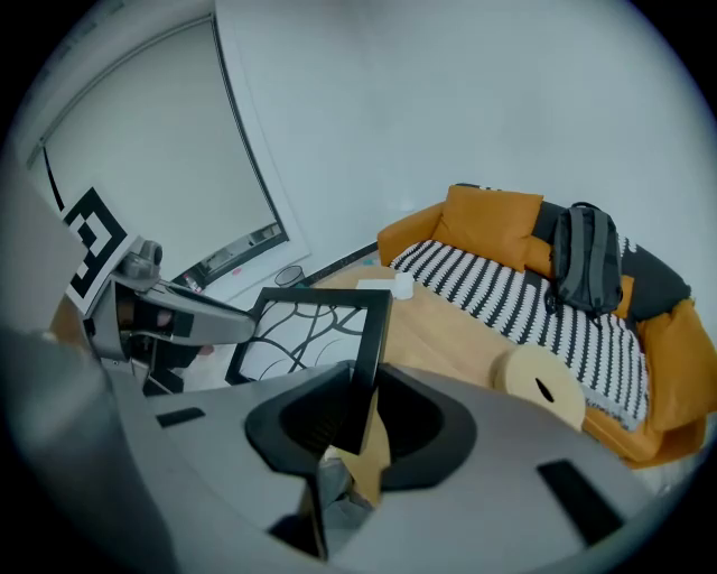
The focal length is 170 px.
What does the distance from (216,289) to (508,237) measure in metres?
1.96

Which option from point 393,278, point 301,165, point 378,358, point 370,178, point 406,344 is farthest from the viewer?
point 370,178

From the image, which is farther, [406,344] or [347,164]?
[347,164]

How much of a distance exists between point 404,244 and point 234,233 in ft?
4.07

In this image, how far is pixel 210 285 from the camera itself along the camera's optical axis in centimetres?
118.6

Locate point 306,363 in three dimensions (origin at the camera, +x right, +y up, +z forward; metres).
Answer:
(-0.046, -0.065, 0.128)

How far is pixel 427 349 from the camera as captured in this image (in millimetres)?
412

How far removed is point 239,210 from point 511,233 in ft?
5.48

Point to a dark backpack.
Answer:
(583, 264)

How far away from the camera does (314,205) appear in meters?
1.20

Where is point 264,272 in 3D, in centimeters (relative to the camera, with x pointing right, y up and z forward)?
(-76.7, 9.1, 122.0)

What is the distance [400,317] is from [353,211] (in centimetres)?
114.2

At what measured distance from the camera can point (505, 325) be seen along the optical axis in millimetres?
466

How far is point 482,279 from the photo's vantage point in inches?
24.65

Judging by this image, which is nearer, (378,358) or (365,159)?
(378,358)

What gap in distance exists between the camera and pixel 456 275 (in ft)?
2.25

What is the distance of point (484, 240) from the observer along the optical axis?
0.69m

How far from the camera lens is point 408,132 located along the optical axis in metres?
0.98
